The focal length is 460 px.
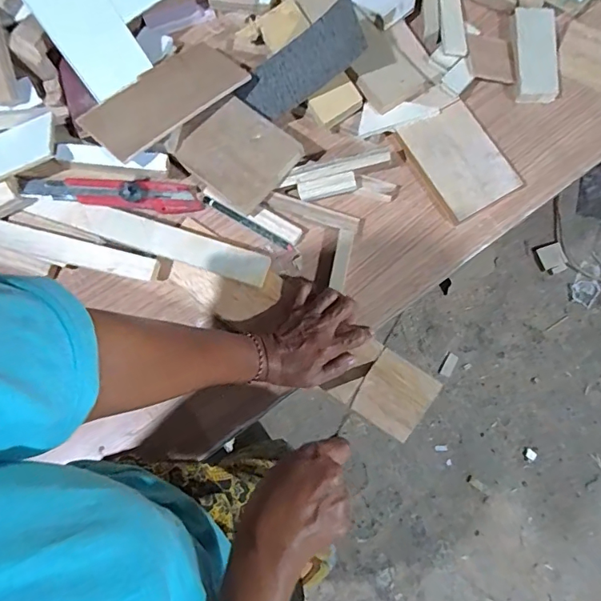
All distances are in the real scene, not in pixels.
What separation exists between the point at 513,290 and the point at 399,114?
0.90 metres

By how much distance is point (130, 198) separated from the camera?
1.684 ft

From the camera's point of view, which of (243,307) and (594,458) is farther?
(594,458)

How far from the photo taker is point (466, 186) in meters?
0.51

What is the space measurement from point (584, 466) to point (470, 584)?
1.395 feet

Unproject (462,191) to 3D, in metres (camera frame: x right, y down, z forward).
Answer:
(0.180, -0.120, 0.506)

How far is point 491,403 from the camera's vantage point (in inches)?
47.17

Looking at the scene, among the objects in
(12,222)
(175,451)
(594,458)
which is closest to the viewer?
(175,451)

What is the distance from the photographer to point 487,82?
1.814 ft

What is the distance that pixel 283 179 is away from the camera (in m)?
0.52

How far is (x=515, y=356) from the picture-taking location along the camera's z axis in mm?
1221

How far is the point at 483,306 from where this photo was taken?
49.01 inches

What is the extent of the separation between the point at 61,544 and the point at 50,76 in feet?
1.82

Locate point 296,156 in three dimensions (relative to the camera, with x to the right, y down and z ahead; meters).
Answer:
(-0.003, -0.155, 0.503)

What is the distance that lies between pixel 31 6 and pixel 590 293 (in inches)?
53.13

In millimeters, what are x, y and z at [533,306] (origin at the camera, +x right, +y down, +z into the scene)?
(650, 16, 1250)

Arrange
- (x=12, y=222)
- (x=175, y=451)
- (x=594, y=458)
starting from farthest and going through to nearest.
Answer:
(x=594, y=458), (x=12, y=222), (x=175, y=451)

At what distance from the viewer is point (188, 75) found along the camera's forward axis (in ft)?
1.78

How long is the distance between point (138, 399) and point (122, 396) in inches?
0.81

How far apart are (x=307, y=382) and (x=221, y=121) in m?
0.31

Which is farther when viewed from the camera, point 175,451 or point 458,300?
point 458,300

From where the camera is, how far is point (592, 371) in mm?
1211

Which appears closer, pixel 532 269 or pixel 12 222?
pixel 12 222
